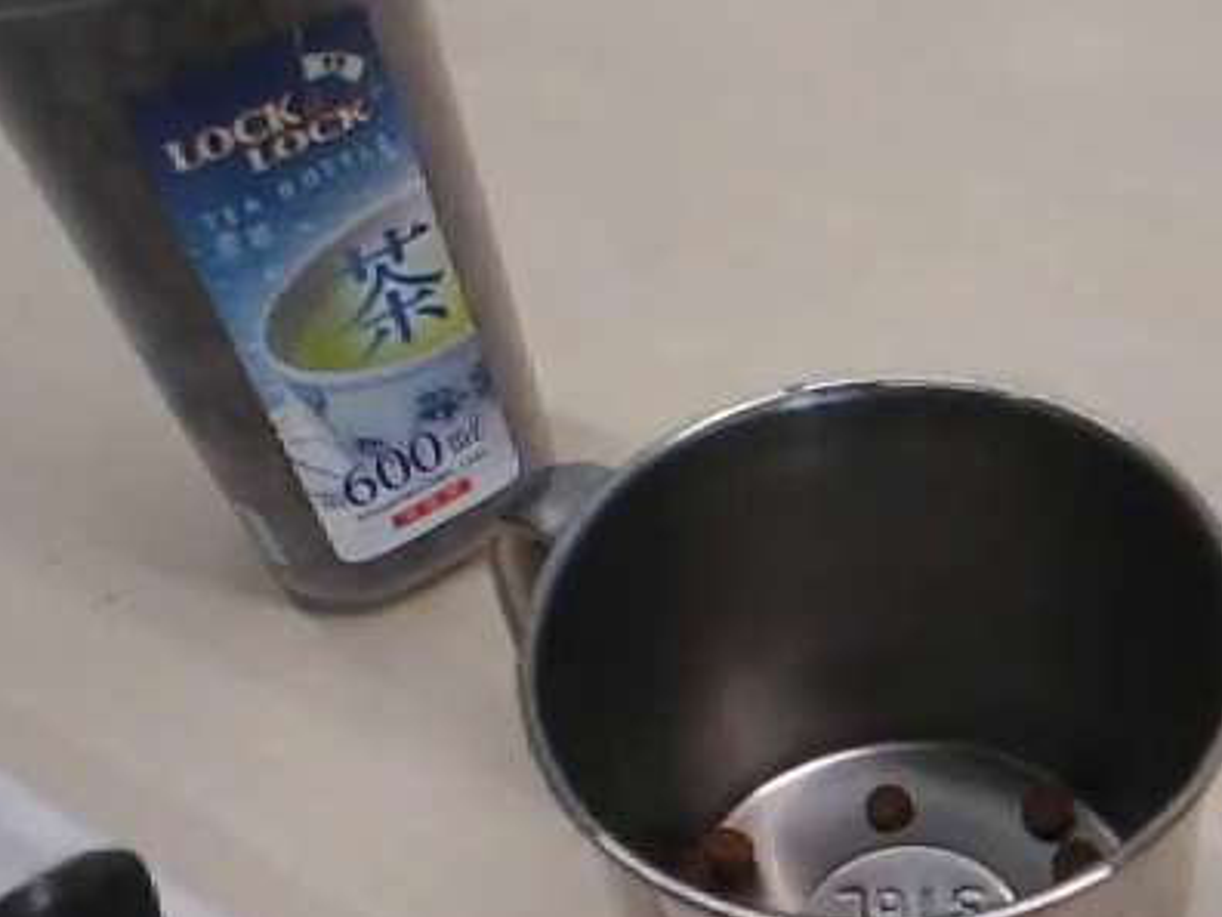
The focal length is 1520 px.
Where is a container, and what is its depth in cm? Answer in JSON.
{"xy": [223, 94], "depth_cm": 21.6}
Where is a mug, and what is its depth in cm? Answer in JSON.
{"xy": [914, 634], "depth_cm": 22.4}
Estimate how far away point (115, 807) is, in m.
0.275
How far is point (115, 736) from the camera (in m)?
0.287
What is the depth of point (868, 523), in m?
0.210
